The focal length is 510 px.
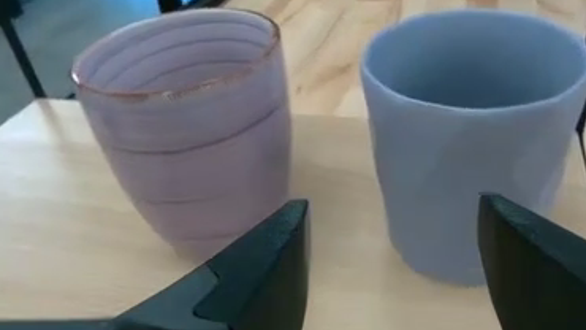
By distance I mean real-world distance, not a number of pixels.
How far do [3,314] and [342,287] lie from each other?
16.2cm

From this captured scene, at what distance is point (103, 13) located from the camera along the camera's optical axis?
3.257 meters

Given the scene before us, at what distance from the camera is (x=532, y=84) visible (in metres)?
0.218

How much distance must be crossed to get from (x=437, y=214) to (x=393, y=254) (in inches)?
2.24

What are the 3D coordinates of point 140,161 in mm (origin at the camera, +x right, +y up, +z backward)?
(-60, 2, -209)

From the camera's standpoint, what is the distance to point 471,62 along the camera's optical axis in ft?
0.766

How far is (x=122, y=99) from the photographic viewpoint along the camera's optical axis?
0.630 feet

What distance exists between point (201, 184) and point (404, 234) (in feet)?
0.301

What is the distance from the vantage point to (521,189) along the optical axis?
186 mm

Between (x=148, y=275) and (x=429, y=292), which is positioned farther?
(x=148, y=275)

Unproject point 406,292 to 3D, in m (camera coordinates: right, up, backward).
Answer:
(0.052, -0.058, -0.236)

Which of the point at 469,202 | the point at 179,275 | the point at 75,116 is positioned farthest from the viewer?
the point at 75,116

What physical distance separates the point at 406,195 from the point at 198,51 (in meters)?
0.125

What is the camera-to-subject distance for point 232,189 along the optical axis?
22.5cm

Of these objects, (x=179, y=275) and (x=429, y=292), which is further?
(x=179, y=275)

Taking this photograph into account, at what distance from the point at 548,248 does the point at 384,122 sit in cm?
11.9

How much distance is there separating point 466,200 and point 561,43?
78mm

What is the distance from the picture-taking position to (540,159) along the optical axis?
6.96 inches

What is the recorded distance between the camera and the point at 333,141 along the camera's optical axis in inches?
13.20

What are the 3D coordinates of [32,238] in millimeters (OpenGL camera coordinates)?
(-144, -40, -303)

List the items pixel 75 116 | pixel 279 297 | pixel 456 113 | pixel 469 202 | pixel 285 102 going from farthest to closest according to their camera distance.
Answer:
pixel 75 116
pixel 285 102
pixel 469 202
pixel 456 113
pixel 279 297

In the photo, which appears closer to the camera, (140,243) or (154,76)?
(154,76)

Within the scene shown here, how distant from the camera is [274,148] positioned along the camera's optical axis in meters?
0.229
